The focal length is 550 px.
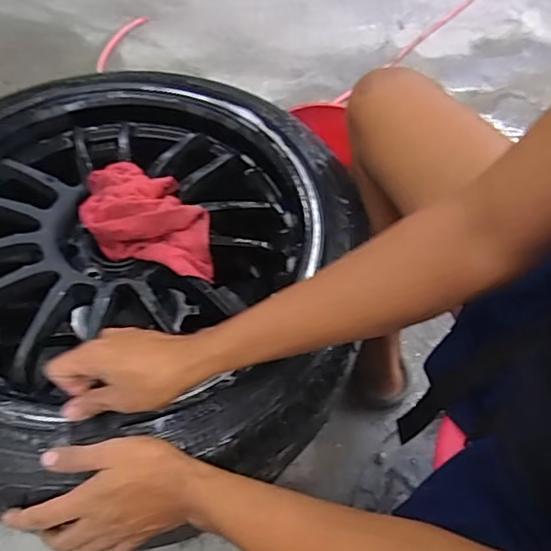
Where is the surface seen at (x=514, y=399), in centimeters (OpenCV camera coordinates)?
(19.6, 10.2, 44.8)

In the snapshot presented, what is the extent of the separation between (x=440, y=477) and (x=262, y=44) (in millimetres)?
1417

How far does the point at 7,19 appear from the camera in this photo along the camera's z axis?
5.319ft

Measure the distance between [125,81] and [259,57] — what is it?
2.877 feet

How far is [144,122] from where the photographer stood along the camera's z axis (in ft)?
2.559

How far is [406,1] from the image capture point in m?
1.784

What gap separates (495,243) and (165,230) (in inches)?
14.73

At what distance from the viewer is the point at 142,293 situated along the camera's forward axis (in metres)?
0.585

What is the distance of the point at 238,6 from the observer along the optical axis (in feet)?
5.553

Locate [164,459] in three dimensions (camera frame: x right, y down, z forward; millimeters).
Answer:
(-90, 150, 450)

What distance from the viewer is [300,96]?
1.503m

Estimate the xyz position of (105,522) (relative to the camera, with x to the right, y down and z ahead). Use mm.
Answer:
(-138, 201, 451)

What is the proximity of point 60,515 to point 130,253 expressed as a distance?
290 millimetres

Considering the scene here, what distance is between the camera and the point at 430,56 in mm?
1624

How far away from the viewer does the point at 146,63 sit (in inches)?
60.82

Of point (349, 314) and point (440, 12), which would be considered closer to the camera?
point (349, 314)

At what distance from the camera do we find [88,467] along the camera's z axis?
46.1 cm

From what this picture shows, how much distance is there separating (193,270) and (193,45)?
117.5 cm

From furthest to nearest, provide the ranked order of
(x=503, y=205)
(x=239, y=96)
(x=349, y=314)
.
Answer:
(x=239, y=96), (x=349, y=314), (x=503, y=205)

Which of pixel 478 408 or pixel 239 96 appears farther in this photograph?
pixel 239 96

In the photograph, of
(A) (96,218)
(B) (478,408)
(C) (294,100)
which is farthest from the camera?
(C) (294,100)

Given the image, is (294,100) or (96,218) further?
(294,100)

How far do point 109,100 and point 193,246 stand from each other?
0.929 feet
